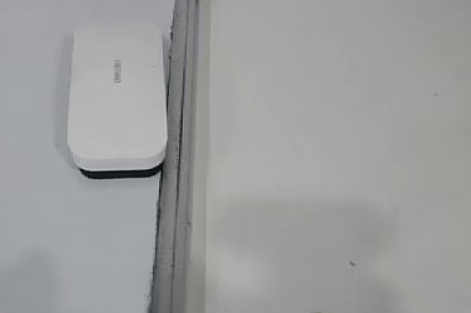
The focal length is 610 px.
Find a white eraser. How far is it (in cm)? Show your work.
Location: (118, 95)
Endpoints: (69, 96), (165, 96)
Span in the image = 165 - 69 = 96 px
Physical span ~ 6.0 cm
Distance from the camera = focal length * physical span / span in the image = 610 * 6.0 / 96 = 38.1 cm
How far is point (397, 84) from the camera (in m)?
0.440
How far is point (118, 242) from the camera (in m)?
0.352
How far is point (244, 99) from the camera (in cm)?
43.2
